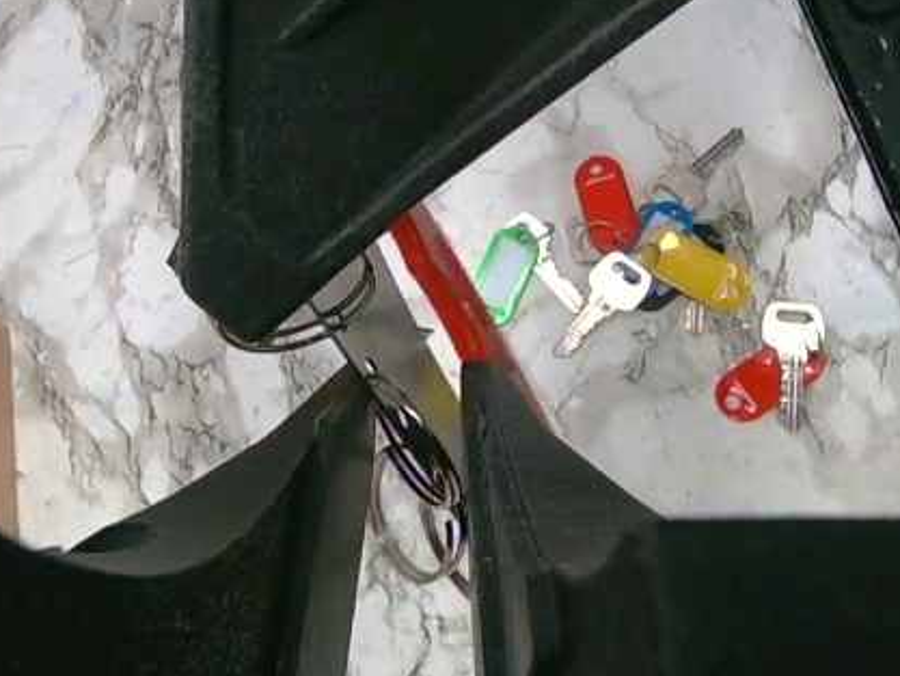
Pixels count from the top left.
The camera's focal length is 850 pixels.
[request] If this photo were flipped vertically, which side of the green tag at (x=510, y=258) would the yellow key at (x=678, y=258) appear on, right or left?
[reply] Right.
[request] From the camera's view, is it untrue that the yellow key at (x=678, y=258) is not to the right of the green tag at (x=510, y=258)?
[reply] Yes.
